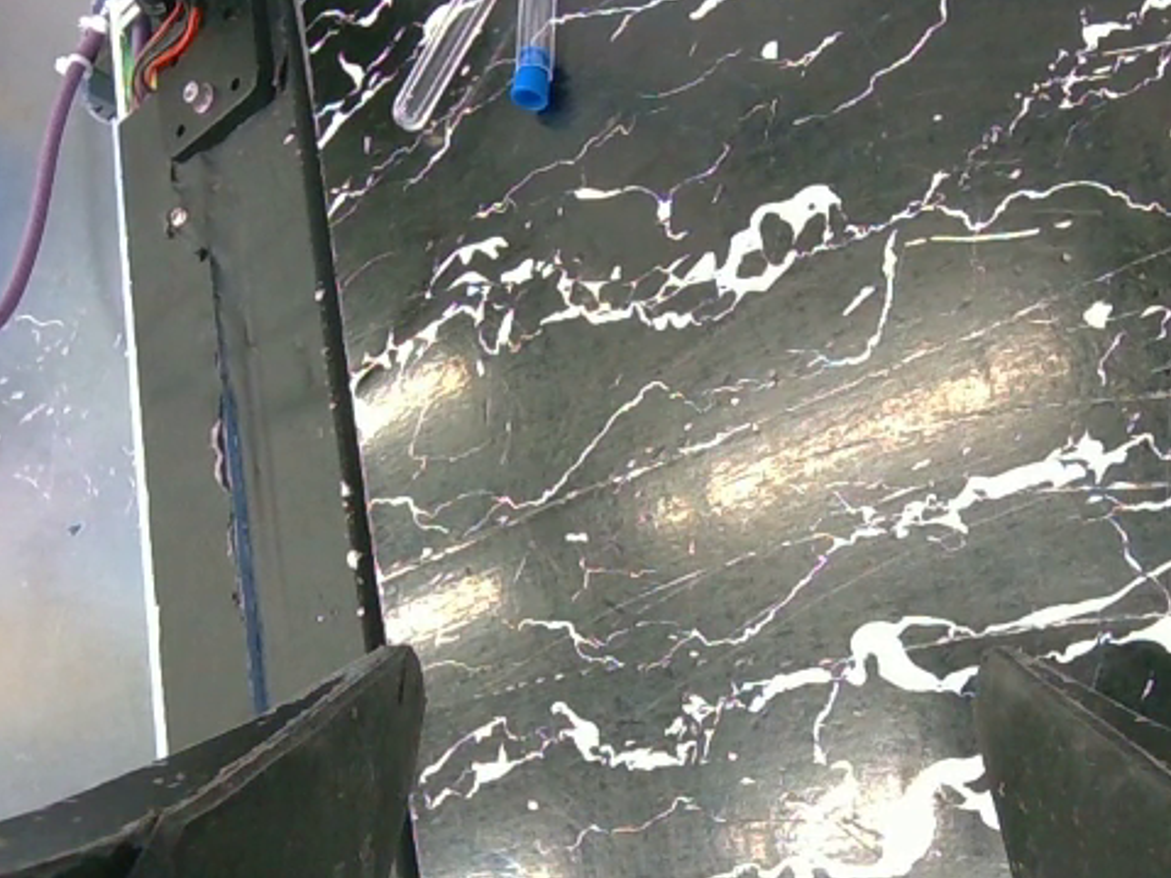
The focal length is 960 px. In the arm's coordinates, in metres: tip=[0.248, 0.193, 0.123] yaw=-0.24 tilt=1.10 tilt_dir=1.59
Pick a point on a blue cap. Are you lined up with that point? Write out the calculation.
Blue cap: at (531, 81)
Spot straight below the gripper: (907, 684)
Offset right in the picture ≈ -0.119 m
Offset up in the picture ≈ 0.209 m
Picture right, in the arm's axes = (cos(yaw), sin(yaw)) = (cos(-0.24), sin(-0.24)) = (0.971, -0.238)
Picture up, in the arm's axes = (-sin(yaw), cos(yaw)) = (0.238, 0.971)
Move = offset right × picture right + offset up × picture up = -0.119 × (0.971, -0.238) + 0.209 × (0.238, 0.971) = (-0.066, 0.231) m
New position = tip + move = (0.248, 0.193) + (-0.066, 0.231) = (0.182, 0.424) m
Distance to move = √((-0.066)² + 0.231²) = 0.240 m
Lined up (within 0.02 m)? 0.240 ≥ 0.02, so no
